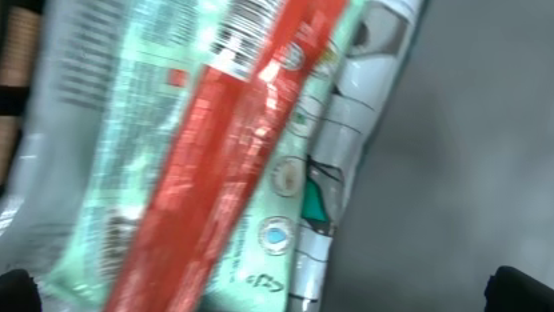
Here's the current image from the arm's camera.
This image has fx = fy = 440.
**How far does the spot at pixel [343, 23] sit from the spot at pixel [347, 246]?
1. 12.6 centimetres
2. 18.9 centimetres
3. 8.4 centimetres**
3

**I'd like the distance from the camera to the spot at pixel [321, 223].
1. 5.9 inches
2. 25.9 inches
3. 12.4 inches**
1

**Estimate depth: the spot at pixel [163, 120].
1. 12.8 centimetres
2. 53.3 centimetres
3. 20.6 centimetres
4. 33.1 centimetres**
1

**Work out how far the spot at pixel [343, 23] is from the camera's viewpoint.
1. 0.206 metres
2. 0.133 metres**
2

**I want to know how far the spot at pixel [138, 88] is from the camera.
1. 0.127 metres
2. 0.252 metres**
1

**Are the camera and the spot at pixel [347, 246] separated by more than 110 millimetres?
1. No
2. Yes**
2

